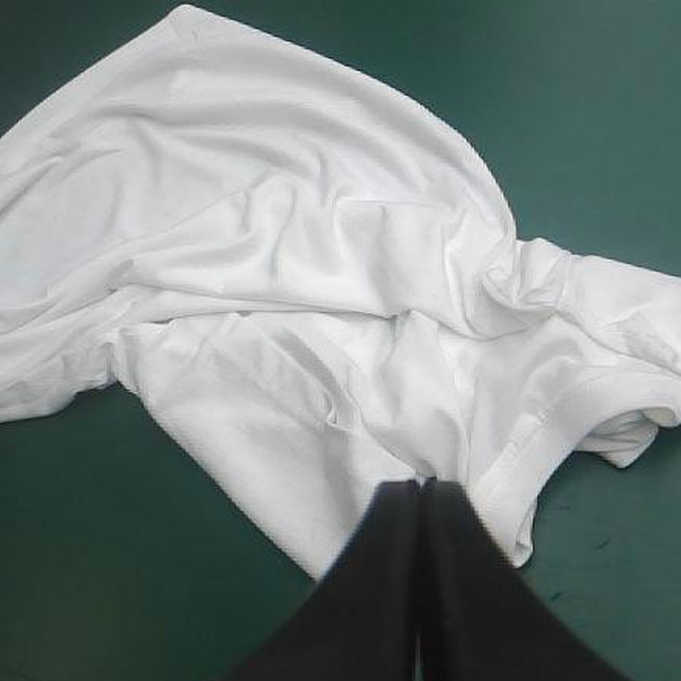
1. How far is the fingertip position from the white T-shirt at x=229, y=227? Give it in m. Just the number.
0.376
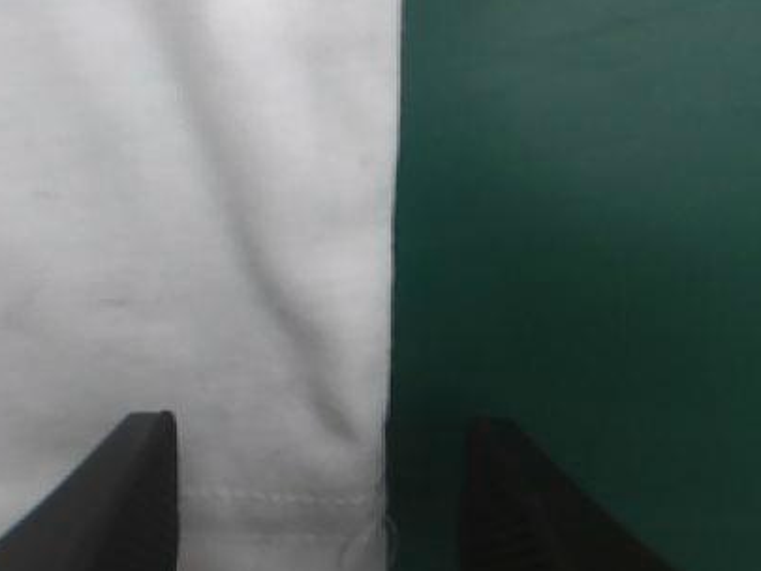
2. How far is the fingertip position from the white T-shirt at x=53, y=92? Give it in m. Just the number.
0.061
